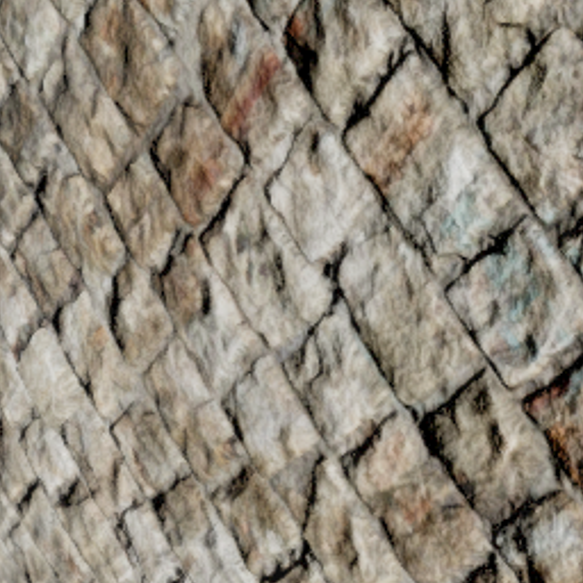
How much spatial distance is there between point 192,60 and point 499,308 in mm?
1456

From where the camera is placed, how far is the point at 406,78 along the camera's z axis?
209cm

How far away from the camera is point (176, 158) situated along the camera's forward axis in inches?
116

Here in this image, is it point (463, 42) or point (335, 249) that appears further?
point (335, 249)

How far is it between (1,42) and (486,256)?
8.42ft

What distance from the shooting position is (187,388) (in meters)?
3.27

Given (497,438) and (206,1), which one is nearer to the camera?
(497,438)

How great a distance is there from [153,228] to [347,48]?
1.26 metres

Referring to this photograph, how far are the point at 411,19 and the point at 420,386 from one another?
115 cm

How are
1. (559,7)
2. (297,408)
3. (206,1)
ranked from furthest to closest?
(297,408) > (206,1) > (559,7)

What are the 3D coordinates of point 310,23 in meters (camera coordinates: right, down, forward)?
(0.07, -0.85, 2.29)

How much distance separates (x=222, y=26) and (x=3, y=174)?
5.58 feet

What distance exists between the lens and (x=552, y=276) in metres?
1.92

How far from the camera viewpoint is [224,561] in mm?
3420

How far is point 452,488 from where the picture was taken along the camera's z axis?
2412mm

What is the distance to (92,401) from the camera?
3.82 m

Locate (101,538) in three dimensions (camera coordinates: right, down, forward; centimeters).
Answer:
(-89, 122, 410)

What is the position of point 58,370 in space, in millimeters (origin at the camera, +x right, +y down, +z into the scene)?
(-1059, 354, 3882)

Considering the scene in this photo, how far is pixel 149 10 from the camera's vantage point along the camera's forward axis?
2813 mm

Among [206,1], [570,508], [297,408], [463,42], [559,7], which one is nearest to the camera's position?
[559,7]

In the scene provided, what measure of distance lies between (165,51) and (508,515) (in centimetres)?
204

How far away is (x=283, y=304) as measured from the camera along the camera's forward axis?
2740 millimetres

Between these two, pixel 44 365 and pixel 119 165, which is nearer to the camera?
pixel 119 165
